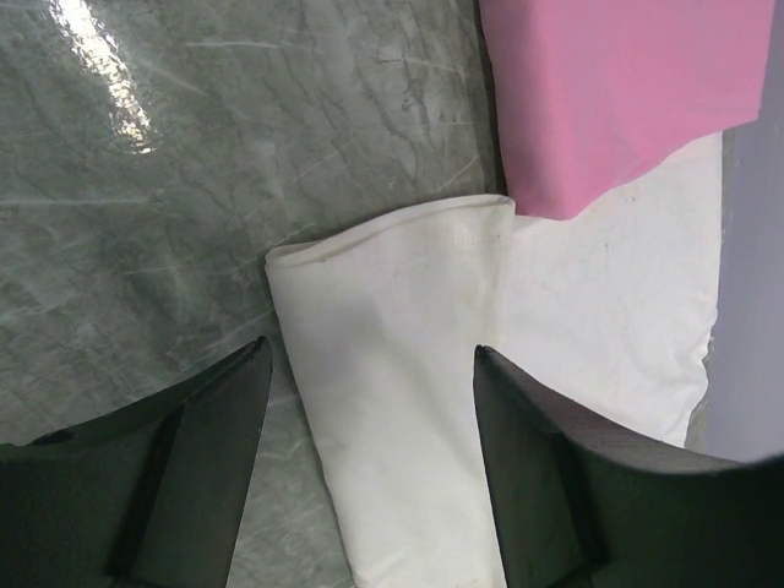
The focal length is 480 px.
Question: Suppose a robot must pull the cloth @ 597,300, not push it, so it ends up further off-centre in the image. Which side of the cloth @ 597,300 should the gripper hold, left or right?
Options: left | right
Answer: right

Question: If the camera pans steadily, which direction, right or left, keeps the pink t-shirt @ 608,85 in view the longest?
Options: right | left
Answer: right

